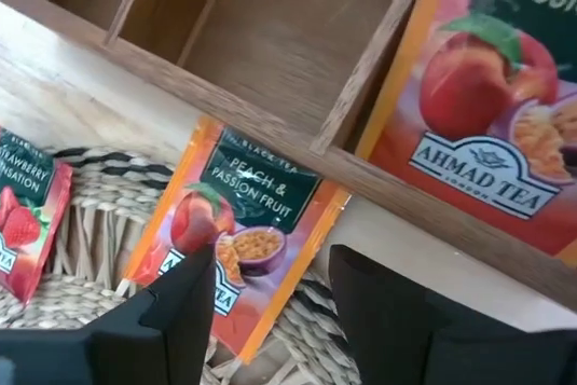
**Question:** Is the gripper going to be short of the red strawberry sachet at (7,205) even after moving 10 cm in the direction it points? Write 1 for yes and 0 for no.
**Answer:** 0

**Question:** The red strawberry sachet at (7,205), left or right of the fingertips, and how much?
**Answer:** 12.7 cm to the left

